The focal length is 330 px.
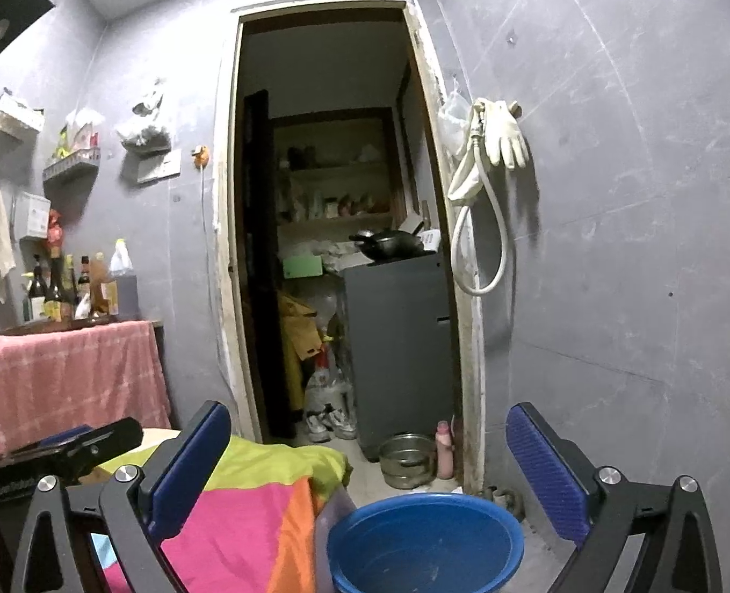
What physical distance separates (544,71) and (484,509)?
34.36 inches

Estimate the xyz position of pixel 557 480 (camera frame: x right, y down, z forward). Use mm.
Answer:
(54, 51, 70)

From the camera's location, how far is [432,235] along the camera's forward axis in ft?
5.260

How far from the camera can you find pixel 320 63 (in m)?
1.554

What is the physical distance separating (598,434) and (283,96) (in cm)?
232.5

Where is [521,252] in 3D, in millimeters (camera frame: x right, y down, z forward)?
(424, -121, 822)

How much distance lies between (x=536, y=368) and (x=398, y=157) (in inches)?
70.52

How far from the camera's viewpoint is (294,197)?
216.8 cm

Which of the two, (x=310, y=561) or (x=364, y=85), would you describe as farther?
(x=364, y=85)

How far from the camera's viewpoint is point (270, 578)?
213 millimetres

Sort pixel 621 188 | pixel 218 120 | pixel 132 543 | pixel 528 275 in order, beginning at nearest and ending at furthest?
1. pixel 132 543
2. pixel 621 188
3. pixel 528 275
4. pixel 218 120

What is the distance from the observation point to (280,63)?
146.3 centimetres

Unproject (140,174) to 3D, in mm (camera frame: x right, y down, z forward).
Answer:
(-745, -414, 859)

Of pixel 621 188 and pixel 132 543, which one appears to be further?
pixel 621 188

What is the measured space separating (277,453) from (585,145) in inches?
30.75

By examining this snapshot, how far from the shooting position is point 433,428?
1.312 meters

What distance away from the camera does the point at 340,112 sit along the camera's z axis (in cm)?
215.0

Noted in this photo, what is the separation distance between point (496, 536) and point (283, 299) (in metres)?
1.652

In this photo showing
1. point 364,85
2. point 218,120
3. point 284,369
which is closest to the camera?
point 218,120

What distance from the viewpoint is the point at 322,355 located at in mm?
1836

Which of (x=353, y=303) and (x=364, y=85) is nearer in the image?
(x=353, y=303)

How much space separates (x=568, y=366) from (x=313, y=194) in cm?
195.8

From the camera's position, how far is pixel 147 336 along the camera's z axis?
77.0 cm
